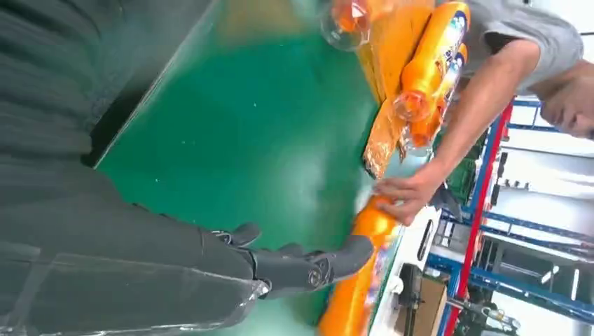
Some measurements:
> i need the depth for the spot at (457, 191)
Tell me briefly.
Looks like 107.0 inches.
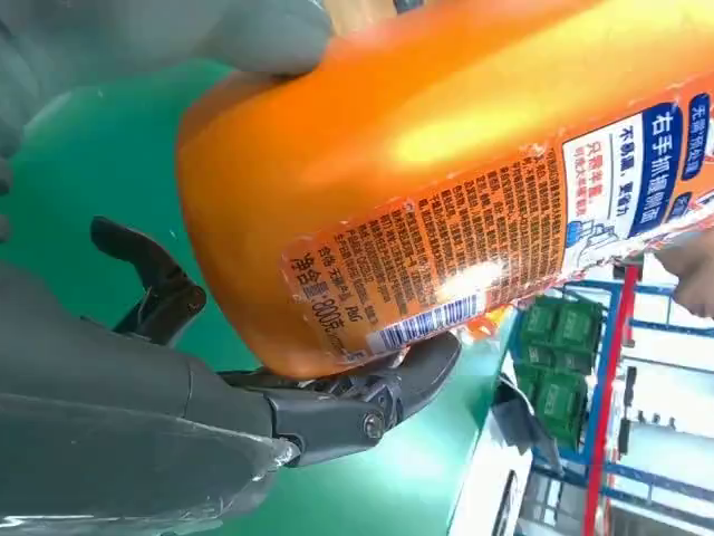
> i need the depth for the spot at (35, 178)
Tell me briefly.
Looks like 8.3 inches.
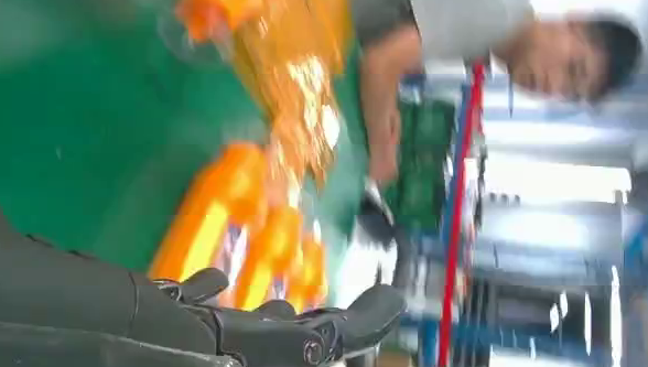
> i need the depth for the spot at (368, 36)
Tell me briefly.
Looks like 37.0 inches.
